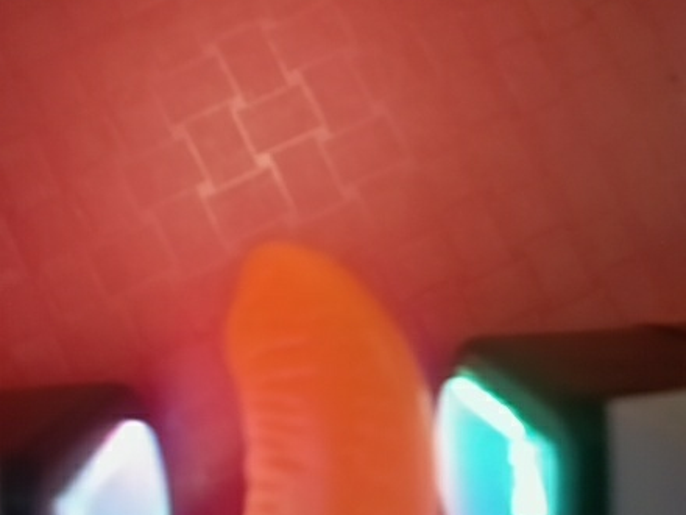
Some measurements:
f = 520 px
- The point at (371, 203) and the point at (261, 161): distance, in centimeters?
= 1.7
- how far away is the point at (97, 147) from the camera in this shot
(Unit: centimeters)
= 6.9
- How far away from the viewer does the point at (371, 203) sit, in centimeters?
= 7.3
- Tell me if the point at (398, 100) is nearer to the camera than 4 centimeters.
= No.
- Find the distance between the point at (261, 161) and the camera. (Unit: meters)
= 0.072
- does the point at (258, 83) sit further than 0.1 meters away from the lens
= No.
